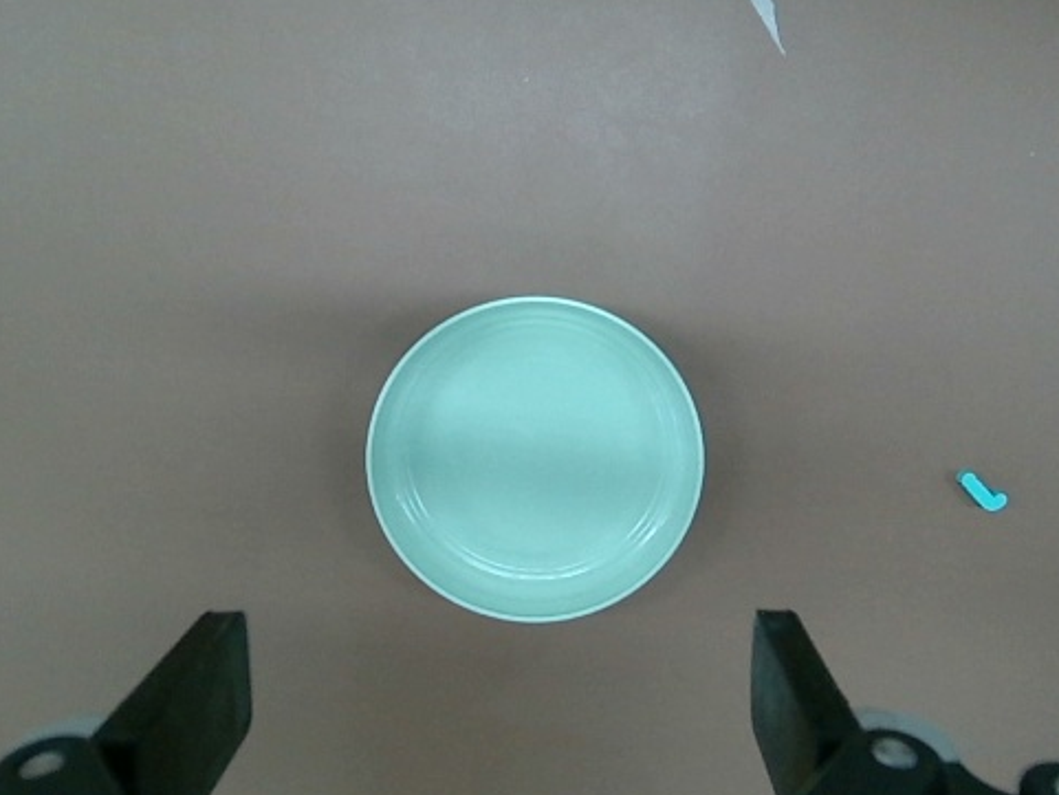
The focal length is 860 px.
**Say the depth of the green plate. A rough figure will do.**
523 millimetres.

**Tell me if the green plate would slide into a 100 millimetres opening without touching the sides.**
No.

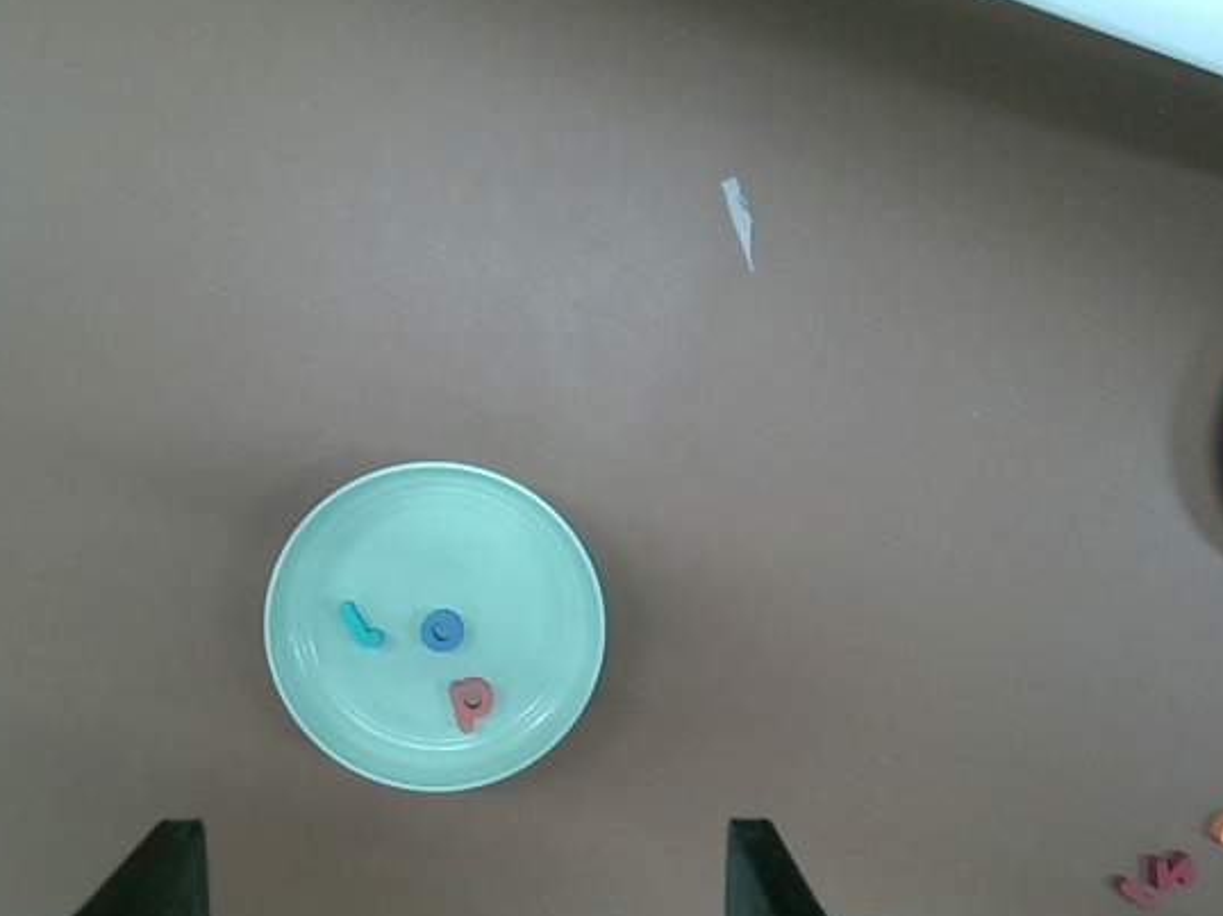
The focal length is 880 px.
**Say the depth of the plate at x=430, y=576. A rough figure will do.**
531 millimetres.

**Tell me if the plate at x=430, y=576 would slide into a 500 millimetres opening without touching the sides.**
Yes.

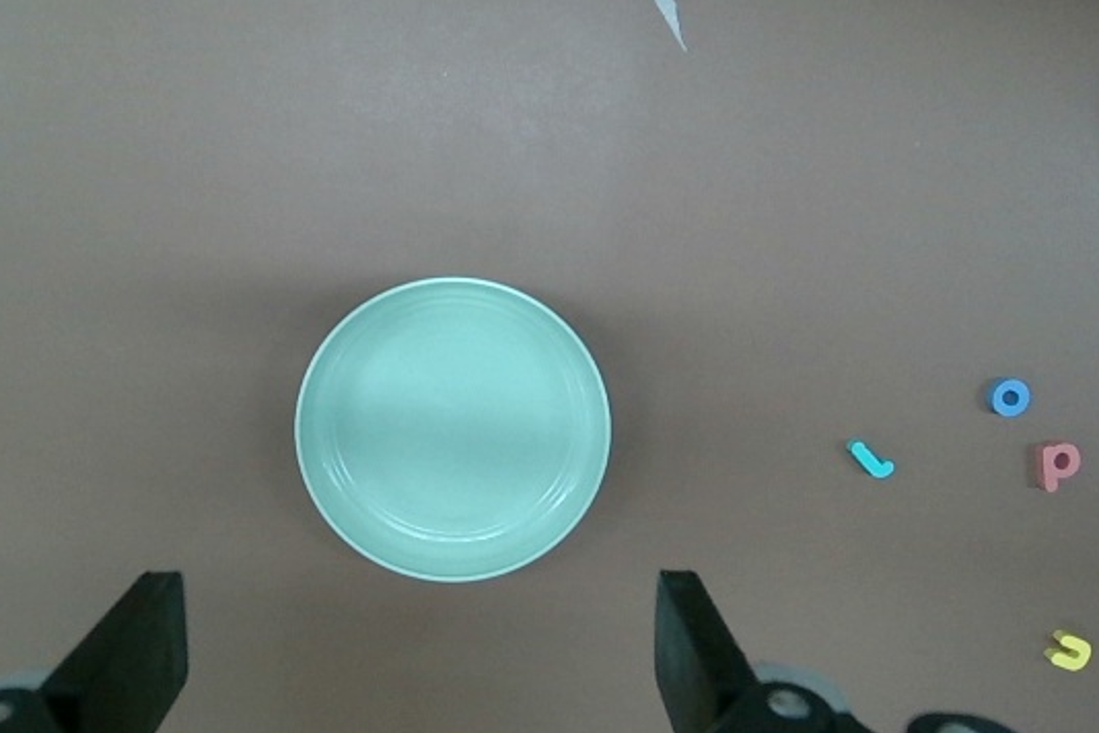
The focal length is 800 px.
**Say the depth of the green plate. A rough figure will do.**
523 millimetres.

